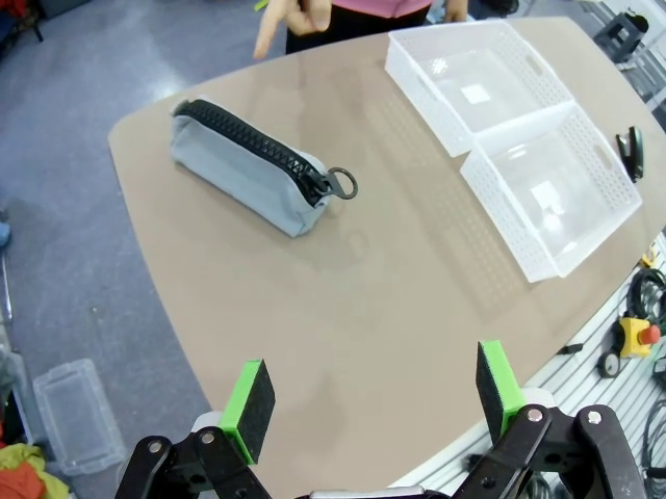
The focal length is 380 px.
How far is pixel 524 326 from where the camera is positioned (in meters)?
0.46

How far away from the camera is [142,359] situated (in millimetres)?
1206

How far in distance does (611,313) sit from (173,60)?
2.04 metres

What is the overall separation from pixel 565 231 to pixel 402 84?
1.145ft

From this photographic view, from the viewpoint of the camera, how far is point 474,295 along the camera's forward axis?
46.6 cm

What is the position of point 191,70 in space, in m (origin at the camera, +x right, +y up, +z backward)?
(-0.699, 0.912, -1.608)

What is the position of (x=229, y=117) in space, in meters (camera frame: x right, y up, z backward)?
(-0.114, 0.150, -0.382)

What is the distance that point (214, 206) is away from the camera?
45.1cm

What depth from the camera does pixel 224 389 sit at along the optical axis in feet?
1.27

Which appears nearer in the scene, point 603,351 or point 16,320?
point 603,351

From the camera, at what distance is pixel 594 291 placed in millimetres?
502

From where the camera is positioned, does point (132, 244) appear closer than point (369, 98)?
No

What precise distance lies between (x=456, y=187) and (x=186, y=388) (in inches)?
44.44

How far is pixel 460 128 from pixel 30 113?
2.11m

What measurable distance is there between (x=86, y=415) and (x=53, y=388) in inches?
7.08

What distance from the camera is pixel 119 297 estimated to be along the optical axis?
4.137ft

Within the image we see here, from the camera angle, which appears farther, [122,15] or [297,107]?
[122,15]

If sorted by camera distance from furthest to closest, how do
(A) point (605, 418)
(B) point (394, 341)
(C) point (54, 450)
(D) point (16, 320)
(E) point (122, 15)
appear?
(E) point (122, 15) > (D) point (16, 320) > (C) point (54, 450) > (B) point (394, 341) > (A) point (605, 418)

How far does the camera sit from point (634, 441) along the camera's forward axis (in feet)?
1.86

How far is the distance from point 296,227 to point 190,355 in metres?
0.19

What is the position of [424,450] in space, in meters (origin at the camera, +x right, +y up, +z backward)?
(0.105, -0.228, -0.394)

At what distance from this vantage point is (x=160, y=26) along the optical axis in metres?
1.69

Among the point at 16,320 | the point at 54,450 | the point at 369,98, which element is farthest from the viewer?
the point at 16,320
